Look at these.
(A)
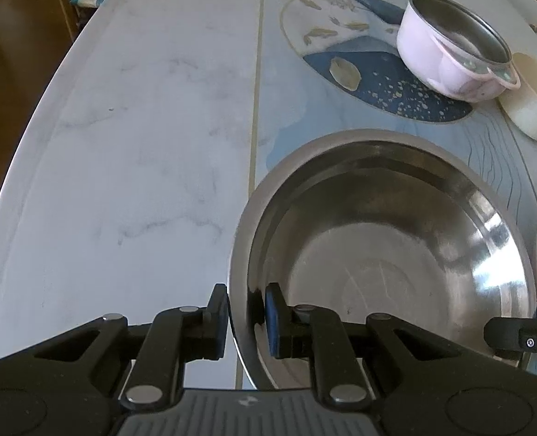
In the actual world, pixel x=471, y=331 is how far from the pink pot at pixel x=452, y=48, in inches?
Approximately 9.2 in.
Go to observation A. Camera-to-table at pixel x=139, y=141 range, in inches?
That's 9.5 in.
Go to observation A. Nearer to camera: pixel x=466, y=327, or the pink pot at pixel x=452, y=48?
It looks like pixel x=466, y=327 is nearer.
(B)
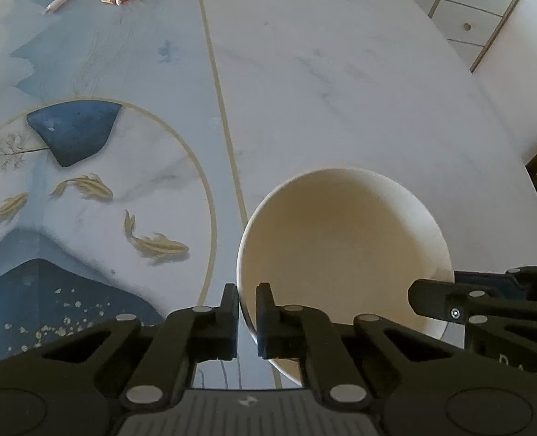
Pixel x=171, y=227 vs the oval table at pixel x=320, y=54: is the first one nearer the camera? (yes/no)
yes
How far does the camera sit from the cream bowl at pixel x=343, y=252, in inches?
The cream bowl at pixel x=343, y=252 sits about 7.4 in away.
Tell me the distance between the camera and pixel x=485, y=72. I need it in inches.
About 37.1 in.
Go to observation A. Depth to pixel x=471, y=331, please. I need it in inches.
About 7.2 in.
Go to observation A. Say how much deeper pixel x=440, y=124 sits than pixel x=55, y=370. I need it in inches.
By about 9.4 in.
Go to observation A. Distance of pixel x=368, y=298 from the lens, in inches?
It's about 7.7 in away.
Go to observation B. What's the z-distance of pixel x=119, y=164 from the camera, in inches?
9.4 in from the camera.
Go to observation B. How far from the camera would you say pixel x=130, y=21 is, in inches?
Roughly 12.2 in from the viewpoint.
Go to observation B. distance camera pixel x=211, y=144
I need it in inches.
Approximately 10.1 in.
